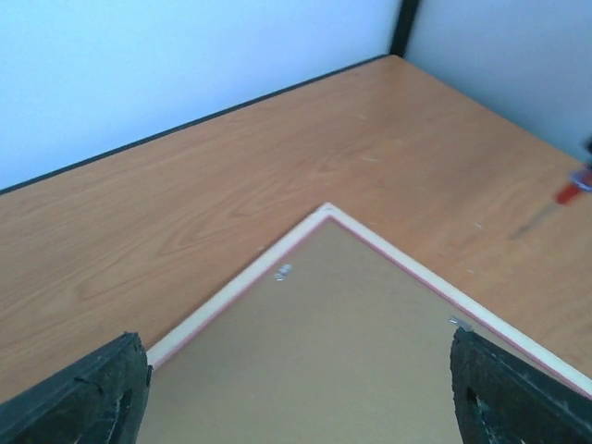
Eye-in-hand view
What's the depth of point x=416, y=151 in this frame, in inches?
About 21.7 in from the camera.
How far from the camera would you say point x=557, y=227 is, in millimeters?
469 mm or so.
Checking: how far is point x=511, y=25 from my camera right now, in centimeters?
Approximately 59.3 cm.
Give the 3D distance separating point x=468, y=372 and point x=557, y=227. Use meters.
I get 0.492 m.
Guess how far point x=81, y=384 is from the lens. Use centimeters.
Somewhere near 6.7 cm.
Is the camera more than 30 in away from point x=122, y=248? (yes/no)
No.
